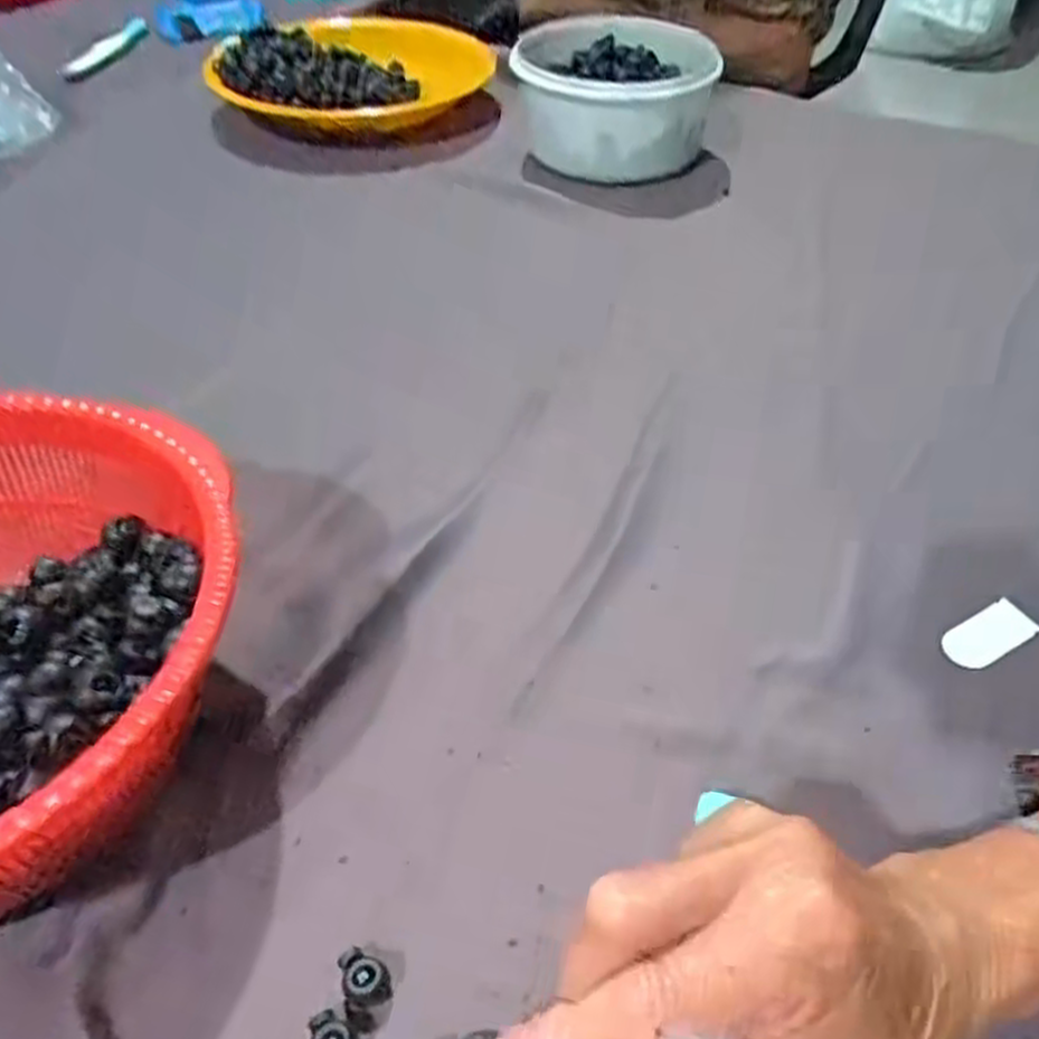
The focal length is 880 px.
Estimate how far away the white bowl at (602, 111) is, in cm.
70.2
